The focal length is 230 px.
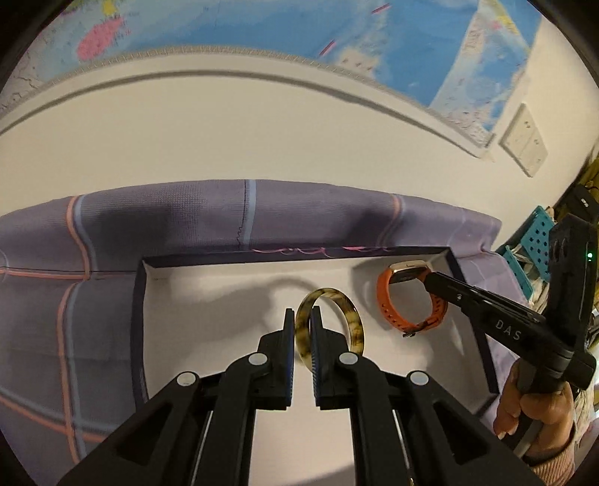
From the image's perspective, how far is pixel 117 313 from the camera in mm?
128

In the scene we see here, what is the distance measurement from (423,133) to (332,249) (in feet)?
0.54

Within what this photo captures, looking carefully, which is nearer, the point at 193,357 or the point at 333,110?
the point at 193,357

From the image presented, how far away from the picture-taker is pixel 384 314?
17.1cm

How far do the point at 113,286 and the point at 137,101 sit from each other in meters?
0.14

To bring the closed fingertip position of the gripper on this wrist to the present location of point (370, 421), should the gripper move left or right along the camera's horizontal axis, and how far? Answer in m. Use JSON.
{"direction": "right", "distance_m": 0.019}

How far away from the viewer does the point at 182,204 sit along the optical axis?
0.17m

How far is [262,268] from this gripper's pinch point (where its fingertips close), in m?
0.05

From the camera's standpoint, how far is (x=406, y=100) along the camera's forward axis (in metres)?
0.15

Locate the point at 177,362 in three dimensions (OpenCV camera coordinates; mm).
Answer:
(-80, 68, 123)

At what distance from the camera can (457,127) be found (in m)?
0.18

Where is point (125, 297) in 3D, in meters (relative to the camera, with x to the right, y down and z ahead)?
(-0.134, 0.031, 0.138)

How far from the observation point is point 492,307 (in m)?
0.11

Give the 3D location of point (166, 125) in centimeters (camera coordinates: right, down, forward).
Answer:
(-9.9, -9.8, 12.8)

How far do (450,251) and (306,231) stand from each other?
16.9 centimetres

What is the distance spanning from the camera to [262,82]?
125 millimetres

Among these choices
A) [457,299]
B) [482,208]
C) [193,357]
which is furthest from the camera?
[482,208]

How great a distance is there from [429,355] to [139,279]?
24.6cm

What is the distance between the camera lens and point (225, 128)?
0.484 ft

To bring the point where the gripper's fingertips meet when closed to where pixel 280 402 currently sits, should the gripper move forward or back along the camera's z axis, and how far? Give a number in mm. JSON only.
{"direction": "back", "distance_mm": 65}

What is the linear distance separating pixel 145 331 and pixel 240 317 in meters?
0.07

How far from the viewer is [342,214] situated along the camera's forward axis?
0.738ft

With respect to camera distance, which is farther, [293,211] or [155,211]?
[293,211]

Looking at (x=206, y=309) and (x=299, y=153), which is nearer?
(x=206, y=309)

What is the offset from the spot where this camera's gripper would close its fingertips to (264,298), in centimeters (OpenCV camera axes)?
(-2.6, -0.5, 3.3)

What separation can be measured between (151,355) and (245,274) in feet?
0.29

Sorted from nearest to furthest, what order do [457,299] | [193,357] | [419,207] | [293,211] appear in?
1. [193,357]
2. [457,299]
3. [293,211]
4. [419,207]
